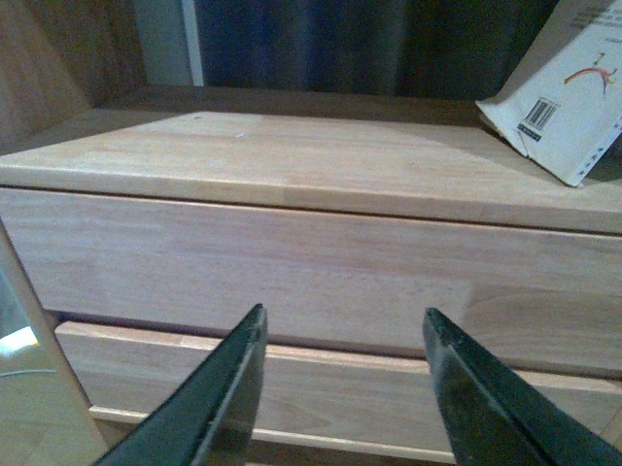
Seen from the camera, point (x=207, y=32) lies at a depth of 57.6 centimeters.
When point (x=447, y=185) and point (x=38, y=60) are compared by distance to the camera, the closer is point (x=447, y=185).
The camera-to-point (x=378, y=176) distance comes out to 29.5 centimeters.
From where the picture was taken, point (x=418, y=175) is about 29.9 centimeters away.
